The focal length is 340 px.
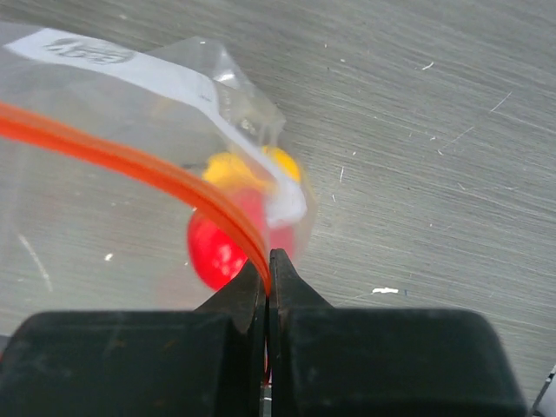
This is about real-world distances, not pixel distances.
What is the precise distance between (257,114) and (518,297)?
394 millimetres

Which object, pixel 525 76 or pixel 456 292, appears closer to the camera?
pixel 525 76

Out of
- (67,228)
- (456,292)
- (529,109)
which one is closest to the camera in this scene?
(67,228)

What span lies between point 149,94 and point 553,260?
0.513 meters

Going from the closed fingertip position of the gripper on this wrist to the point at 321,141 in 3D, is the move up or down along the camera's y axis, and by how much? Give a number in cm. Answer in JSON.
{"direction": "up", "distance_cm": 9.1}

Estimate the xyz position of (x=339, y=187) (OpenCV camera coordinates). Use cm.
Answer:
(7.0, -2.7, 36.3)

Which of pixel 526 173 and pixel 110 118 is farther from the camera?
pixel 526 173

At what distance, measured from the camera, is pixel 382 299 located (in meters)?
0.405

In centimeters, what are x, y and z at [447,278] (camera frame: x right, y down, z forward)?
(21.0, 7.9, 40.8)

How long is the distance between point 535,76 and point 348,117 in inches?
8.11

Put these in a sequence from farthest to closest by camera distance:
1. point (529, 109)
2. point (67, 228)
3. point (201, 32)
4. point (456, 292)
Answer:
point (456, 292) > point (529, 109) > point (67, 228) > point (201, 32)

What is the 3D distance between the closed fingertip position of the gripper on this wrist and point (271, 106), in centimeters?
22.1

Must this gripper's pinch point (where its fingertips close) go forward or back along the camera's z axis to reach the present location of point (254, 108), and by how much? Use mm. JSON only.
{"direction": "forward", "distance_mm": 188}

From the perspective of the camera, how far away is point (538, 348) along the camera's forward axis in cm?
45.1

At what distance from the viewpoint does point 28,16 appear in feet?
0.956

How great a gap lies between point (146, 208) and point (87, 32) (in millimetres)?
166

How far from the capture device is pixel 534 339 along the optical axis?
446 mm

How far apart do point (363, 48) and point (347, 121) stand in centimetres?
7.0

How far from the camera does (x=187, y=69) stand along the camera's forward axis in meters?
0.320

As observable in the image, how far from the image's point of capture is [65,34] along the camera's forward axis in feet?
1.007

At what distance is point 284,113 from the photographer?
33.7 centimetres

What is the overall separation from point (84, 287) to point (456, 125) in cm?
43.0

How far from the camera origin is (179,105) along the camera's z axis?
1.149 feet

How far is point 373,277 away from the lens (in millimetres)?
396

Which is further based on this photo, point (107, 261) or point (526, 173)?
point (526, 173)

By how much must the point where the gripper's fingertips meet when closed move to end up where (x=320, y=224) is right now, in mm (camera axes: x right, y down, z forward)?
(53, -5, 222)

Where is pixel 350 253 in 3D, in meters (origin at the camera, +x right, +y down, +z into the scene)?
(0.087, 0.046, 0.384)
